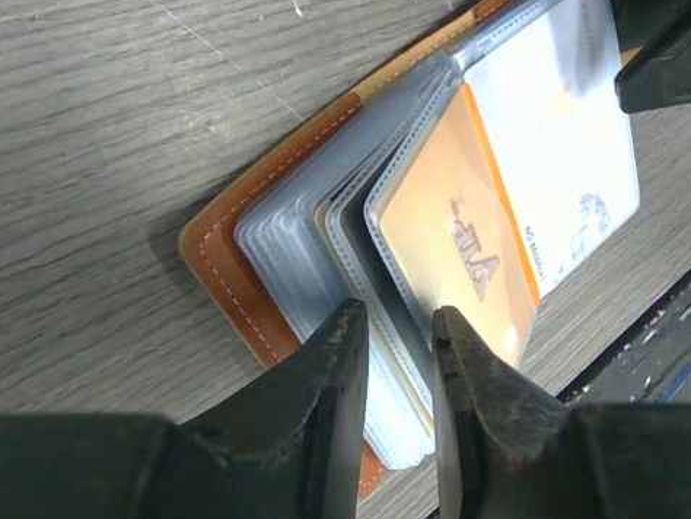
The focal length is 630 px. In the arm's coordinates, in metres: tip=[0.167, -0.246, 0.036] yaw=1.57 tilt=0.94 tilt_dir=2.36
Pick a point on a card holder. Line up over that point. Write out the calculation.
Card holder: at (219, 266)
Where the gripper would land: (395, 315)
Error right in the picture ≈ -0.036 m
Error up in the picture ≈ 0.016 m
Picture right, in the arm's axes = (cos(yaw), sin(yaw)) = (cos(1.57), sin(1.57)) = (0.001, 1.000)
Picture up, in the arm's axes = (-sin(yaw), cos(yaw)) = (-1.000, 0.001)
Move = error right * picture right + error up * picture up = -0.036 * (0.001, 1.000) + 0.016 * (-1.000, 0.001) = (-0.016, -0.036) m
Target = tip + move = (0.167, -0.246) + (-0.016, -0.036) = (0.151, -0.282) m
Length of the move = sqrt((-0.016)^2 + (-0.036)^2) = 0.039 m
Lined up already (within 0.02 m)? 0.039 >= 0.02, so no
